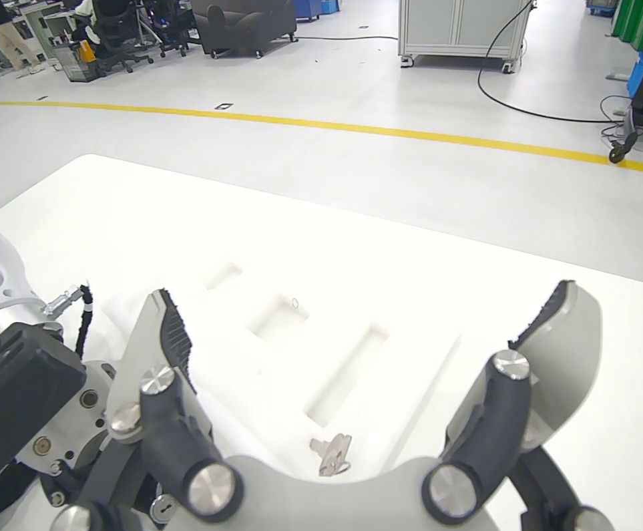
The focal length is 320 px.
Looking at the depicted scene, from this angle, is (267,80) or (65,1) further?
(65,1)

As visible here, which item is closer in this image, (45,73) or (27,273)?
(27,273)

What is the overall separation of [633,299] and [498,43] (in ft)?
9.38

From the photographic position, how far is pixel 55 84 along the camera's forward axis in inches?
159.52

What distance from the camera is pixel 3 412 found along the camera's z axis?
0.14 metres

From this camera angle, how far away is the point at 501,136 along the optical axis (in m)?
1.75

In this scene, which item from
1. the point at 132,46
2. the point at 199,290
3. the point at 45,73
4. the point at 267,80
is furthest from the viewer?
the point at 45,73

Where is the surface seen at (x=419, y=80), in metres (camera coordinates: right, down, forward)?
(0.749, -1.454, 2.479)

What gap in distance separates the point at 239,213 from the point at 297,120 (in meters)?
1.99

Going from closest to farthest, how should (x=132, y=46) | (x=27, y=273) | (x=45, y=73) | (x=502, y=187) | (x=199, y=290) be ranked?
(x=199, y=290) → (x=27, y=273) → (x=502, y=187) → (x=132, y=46) → (x=45, y=73)

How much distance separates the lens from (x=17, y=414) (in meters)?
0.14

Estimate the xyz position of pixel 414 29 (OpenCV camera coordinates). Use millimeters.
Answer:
(720, -1870, 2475)

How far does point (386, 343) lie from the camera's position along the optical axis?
26.9cm

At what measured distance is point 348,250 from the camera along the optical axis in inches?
13.54

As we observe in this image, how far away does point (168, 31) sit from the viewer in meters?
4.13

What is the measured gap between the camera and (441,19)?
2.36m

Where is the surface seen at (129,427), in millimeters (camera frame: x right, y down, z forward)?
(-48, 40, 79)

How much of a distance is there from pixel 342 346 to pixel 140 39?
5.31m

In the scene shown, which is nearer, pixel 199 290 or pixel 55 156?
pixel 199 290

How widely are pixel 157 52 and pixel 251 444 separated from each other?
553.5 cm

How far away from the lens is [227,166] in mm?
1923

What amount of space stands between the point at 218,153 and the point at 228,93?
1083mm

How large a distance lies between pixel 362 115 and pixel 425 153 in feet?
2.14
